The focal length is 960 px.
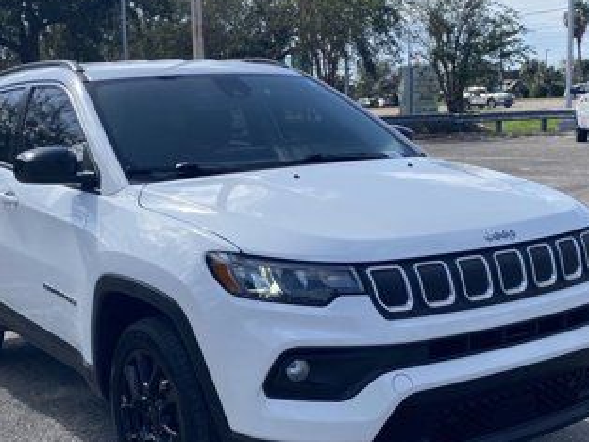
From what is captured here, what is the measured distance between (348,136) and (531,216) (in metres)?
1.35

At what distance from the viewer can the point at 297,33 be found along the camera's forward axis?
36.9 m

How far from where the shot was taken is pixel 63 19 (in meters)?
36.2

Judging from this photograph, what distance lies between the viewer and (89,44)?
37.2 meters

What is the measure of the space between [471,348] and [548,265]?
1.72 feet

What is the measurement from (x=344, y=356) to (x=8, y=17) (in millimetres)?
34119

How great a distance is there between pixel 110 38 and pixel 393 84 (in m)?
12.5

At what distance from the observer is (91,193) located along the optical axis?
4.22 m

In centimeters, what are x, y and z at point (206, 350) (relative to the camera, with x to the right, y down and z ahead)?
(-31, 46, 338)

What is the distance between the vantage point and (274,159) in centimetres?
444

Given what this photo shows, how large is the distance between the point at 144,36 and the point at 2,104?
107 feet

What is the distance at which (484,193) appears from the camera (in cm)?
389

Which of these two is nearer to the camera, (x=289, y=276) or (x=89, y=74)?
(x=289, y=276)

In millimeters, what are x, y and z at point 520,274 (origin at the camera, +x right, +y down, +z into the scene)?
(826, 199, 3538)

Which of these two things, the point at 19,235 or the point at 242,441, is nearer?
the point at 242,441

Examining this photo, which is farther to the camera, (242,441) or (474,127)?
(474,127)

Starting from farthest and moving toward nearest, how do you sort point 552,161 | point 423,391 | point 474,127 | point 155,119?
point 474,127 → point 552,161 → point 155,119 → point 423,391

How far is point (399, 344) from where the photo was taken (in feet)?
10.5

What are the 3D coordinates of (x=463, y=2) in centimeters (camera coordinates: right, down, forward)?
(604, -778, 3506)

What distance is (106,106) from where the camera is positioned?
4.52m

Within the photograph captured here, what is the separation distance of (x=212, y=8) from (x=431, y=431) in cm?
3501

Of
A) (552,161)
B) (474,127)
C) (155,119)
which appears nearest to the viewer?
(155,119)

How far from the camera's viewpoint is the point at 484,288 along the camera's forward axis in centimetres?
342
